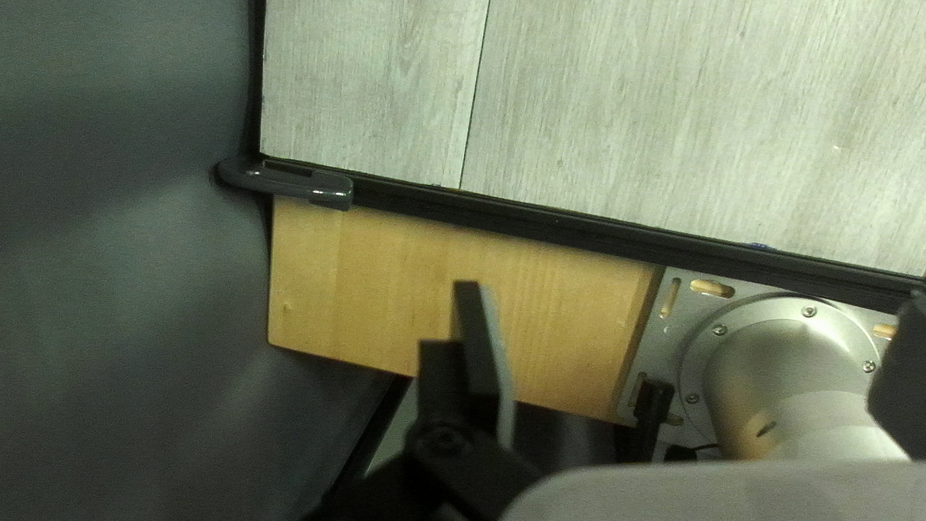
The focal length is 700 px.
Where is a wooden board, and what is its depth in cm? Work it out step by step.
Location: (367, 265)
Edge pixels: (272, 263), (634, 344)
Size in pixels = sqrt((634 - 272)**2 + (344 - 263)**2) = 371 px
Real size ~ 28.9 cm
Depth = focal length * real size / size in pixels = 700 * 28.9 / 371 = 54.5 cm
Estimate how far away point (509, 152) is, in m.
0.486
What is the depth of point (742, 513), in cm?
7.5
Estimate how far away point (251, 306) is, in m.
0.560
